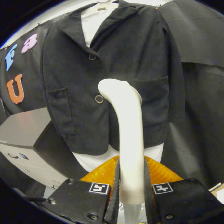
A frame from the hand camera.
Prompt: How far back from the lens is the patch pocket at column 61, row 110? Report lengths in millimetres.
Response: The range from the camera to the patch pocket at column 61, row 110 is 268 mm.

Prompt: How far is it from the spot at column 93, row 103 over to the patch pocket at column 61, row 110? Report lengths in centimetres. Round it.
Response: The distance from the spot at column 93, row 103 to the patch pocket at column 61, row 110 is 10 cm.

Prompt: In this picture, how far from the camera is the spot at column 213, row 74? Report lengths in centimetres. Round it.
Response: The range from the camera to the spot at column 213, row 74 is 27 cm.

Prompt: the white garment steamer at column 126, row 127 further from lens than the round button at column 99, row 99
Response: no

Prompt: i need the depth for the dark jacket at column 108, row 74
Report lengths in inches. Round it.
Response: Looking through the camera, the dark jacket at column 108, row 74 is about 9 in away.

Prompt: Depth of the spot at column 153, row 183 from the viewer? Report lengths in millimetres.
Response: The spot at column 153, row 183 sits 68 mm from the camera.

